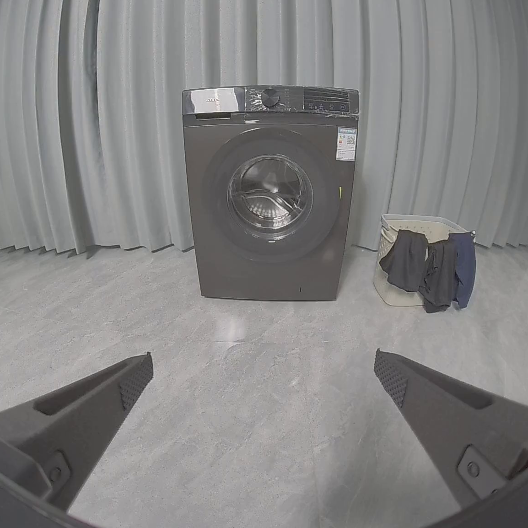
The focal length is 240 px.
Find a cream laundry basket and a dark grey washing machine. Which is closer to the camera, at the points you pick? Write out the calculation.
Cream laundry basket: at (434, 227), depth ≈ 101.1 cm
Dark grey washing machine: at (269, 153), depth ≈ 74.1 cm
Compare the depths: 74.1 < 101.1
Answer: dark grey washing machine
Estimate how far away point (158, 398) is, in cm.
58.4
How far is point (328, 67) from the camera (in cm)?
104.5
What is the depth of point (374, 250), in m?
1.422
